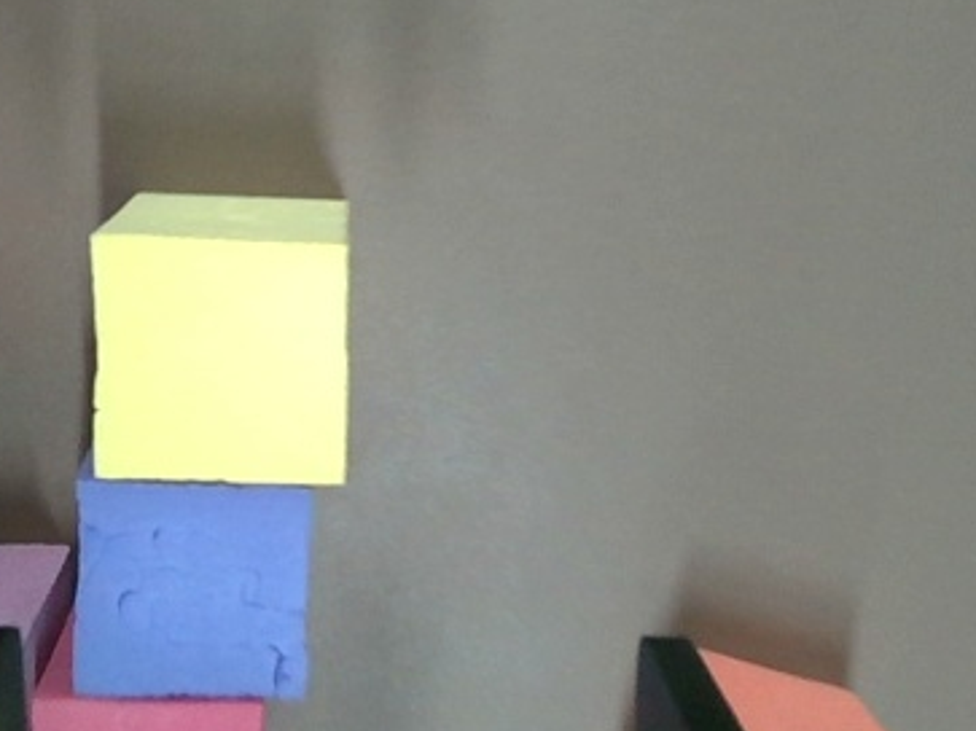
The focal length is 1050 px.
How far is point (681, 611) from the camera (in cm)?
34.0
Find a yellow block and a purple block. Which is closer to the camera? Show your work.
Yellow block: pixel (219, 291), depth ≈ 22.9 cm
Purple block: pixel (189, 608), depth ≈ 26.7 cm
Compare the depths: 22.9 < 26.7
Answer: yellow block
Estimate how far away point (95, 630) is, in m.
0.266
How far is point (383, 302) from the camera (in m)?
0.306
